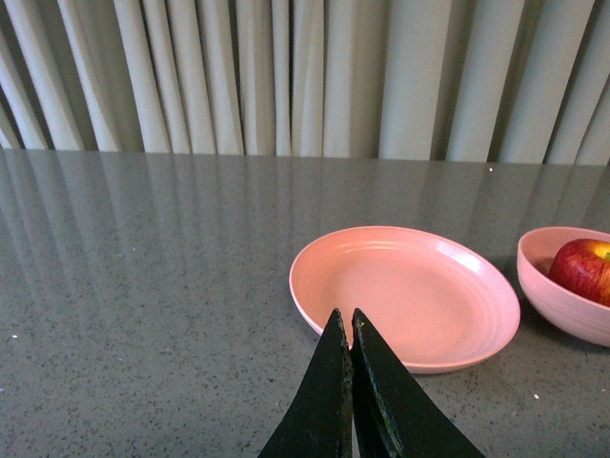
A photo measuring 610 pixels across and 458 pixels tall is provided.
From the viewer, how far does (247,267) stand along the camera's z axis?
0.40m

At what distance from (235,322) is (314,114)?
18.31 inches

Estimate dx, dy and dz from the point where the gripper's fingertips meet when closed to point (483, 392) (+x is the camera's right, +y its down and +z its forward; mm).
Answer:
(118, 90, 165)

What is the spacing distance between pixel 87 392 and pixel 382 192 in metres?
0.46

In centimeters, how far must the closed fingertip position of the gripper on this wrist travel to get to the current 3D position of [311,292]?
24.3

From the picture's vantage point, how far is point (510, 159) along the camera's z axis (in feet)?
2.38

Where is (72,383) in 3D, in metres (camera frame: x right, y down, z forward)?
(-0.164, 0.105, 0.267)

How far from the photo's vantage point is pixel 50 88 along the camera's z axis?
2.217 feet

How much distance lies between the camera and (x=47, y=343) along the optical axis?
299 mm

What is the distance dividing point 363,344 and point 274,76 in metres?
0.66

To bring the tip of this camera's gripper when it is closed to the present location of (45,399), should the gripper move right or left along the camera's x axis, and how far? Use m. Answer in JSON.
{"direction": "left", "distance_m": 0.185}

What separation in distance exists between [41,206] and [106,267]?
0.22 m

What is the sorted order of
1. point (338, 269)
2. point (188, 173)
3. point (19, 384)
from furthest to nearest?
1. point (188, 173)
2. point (338, 269)
3. point (19, 384)

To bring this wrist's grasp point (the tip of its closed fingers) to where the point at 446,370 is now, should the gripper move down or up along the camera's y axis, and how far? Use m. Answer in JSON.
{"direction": "down", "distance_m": 0.072}

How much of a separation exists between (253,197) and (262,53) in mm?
262

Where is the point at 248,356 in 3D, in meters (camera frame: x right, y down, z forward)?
(-0.043, 0.094, 0.292)

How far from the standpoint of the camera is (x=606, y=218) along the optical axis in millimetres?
528

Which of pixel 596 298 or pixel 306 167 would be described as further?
pixel 306 167

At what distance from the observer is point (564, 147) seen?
70.4cm

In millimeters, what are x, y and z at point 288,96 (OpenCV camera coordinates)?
(-29, -244, 675)

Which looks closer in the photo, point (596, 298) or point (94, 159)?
point (596, 298)

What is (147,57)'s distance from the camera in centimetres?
64.8

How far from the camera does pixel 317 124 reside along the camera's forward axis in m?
0.69

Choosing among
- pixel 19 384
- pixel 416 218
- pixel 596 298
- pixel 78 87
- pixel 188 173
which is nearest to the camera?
pixel 19 384

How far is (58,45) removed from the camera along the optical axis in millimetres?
656

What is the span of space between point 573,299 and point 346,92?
0.50 m

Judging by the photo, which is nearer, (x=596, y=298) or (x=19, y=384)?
(x=19, y=384)
